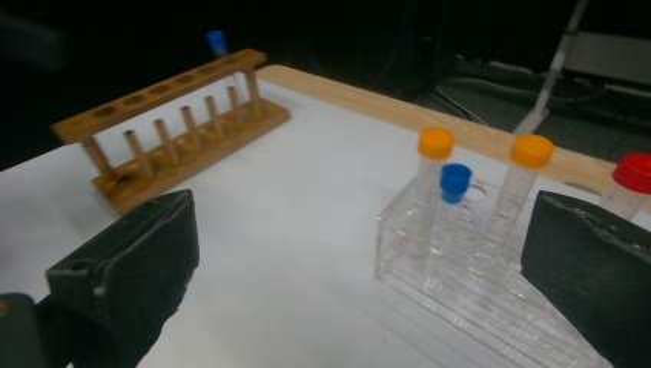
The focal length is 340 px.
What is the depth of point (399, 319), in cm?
24.1
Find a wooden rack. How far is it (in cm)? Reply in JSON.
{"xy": [129, 183], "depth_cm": 35.4}
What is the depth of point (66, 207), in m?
0.352
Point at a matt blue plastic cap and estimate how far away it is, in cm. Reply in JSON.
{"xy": [455, 172], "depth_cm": 18.2}
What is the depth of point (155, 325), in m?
0.070
